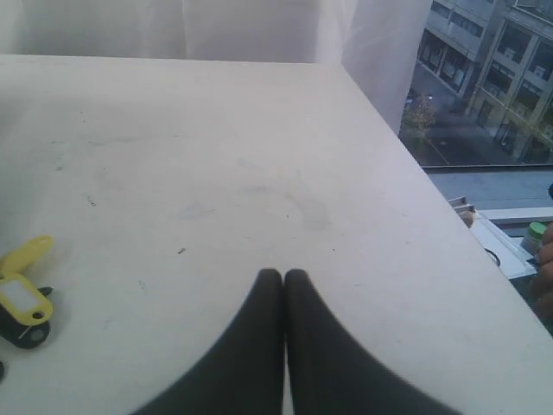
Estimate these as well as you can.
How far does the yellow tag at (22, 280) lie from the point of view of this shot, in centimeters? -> 28.8 cm
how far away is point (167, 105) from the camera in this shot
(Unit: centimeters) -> 55.3 cm
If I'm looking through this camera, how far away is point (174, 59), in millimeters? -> 743 mm
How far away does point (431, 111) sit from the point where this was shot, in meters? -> 2.213 m
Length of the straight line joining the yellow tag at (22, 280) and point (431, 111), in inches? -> 86.9 in
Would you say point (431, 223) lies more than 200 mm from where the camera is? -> Yes
